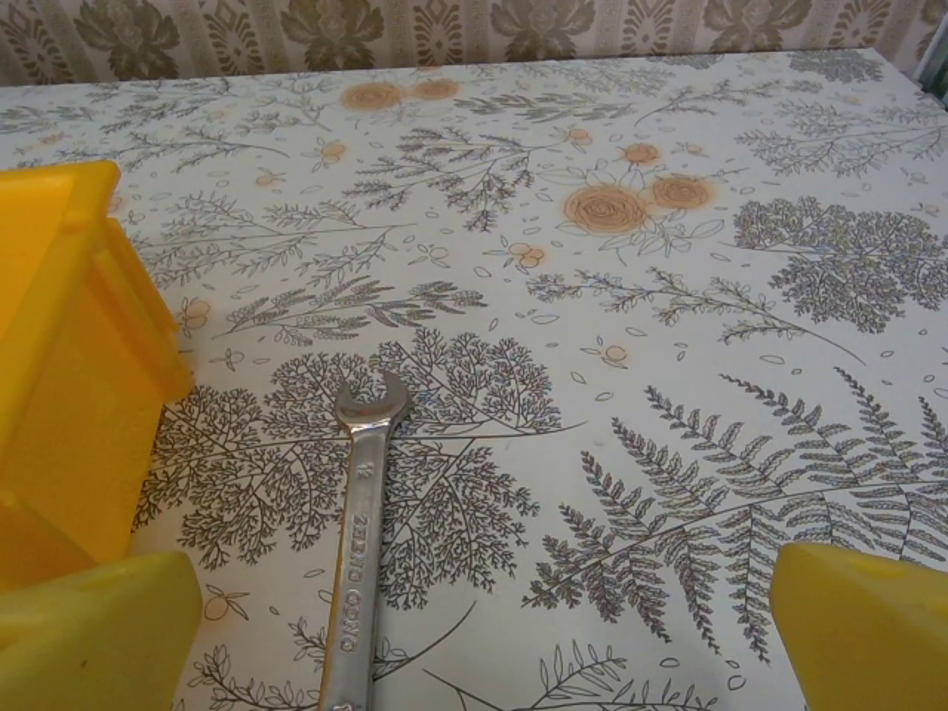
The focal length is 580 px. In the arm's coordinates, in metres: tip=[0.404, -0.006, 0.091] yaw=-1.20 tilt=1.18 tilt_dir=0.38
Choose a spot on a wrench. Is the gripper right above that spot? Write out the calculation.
Wrench: pixel (360, 548)
Spot straight below the gripper: (494, 690)
Gap right in the picture ≈ -0.039 m
Gap up in the picture ≈ 0.038 m
Picture right, in the arm's axes = (cos(yaw), sin(yaw)) = (cos(-1.20), sin(-1.20)) = (0.362, -0.932)
Picture up, in the arm's axes = (-sin(yaw), cos(yaw)) = (0.932, 0.362)
Move = gap right × picture right + gap up × picture up = -0.039 × (0.362, -0.932) + 0.038 × (0.932, 0.362) = (0.021, 0.050) m
Goal = tip + move = (0.404, -0.006) + (0.021, 0.050) = (0.425, 0.044) m
Length of the move = √(0.021² + 0.050²) = 0.054 m
Lined up (within 0.02 m)? 0.054 ≥ 0.02, so no
